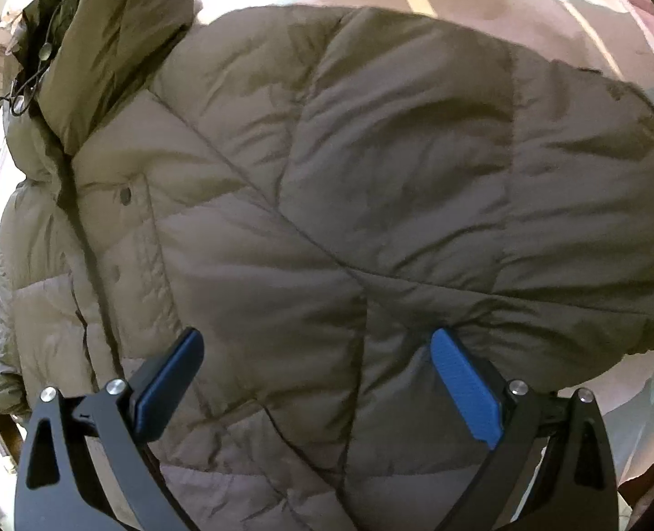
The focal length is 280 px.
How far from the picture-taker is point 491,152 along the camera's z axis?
0.119m

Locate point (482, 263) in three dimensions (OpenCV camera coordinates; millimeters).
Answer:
(77, 0, 123)

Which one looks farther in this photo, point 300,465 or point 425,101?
point 300,465

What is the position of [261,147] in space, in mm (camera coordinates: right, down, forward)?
(-36, -65, 143)

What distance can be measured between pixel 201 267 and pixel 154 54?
198mm

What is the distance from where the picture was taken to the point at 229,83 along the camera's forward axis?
14.2 centimetres

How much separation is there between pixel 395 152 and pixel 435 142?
0.022 metres

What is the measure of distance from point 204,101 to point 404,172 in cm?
13.5

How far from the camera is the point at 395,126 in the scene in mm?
123

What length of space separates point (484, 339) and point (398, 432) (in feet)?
0.246

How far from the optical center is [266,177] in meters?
0.144

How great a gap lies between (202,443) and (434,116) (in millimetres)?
267

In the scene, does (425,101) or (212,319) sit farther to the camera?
(212,319)

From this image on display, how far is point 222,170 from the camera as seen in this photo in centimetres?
14.9

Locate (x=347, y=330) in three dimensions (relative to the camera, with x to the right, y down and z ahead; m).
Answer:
(0.011, 0.034, 0.145)

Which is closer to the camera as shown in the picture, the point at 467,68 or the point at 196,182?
the point at 467,68

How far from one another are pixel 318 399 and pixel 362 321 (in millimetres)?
54

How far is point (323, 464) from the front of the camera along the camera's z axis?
155mm

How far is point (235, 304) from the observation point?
149 millimetres

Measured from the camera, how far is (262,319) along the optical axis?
148 millimetres

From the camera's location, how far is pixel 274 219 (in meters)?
0.146
